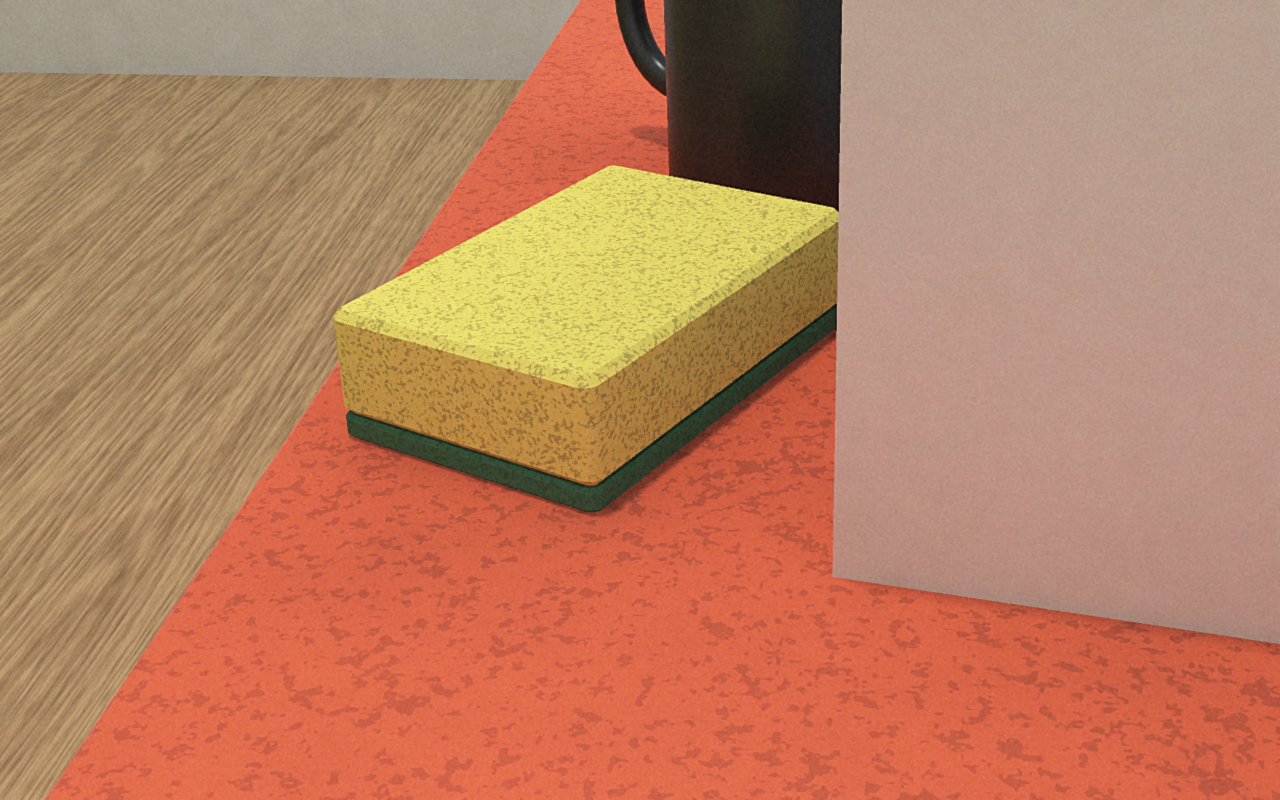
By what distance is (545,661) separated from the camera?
0.32m

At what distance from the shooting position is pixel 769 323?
0.41m

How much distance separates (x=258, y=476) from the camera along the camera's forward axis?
5.955 ft

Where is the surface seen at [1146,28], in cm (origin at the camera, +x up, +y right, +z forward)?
(5.9, 8.1, 27.4)

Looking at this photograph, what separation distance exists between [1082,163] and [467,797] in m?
0.15

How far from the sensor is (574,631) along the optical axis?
0.33m

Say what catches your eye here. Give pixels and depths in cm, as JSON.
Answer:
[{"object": "sponge", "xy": [589, 332], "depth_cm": 37.0}]

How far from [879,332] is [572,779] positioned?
0.318 feet

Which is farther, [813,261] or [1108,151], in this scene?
[813,261]

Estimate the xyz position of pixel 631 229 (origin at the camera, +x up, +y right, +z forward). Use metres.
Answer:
(0.042, -0.002, 0.423)

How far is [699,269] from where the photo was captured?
39.9 cm

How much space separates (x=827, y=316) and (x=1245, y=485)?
15.0 cm

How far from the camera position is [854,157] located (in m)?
0.30

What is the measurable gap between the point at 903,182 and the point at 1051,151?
1.02 inches

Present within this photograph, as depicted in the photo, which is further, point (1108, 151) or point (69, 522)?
point (69, 522)

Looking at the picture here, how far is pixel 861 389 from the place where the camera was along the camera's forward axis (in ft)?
1.05

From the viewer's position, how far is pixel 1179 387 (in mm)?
299

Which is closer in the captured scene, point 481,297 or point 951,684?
point 951,684
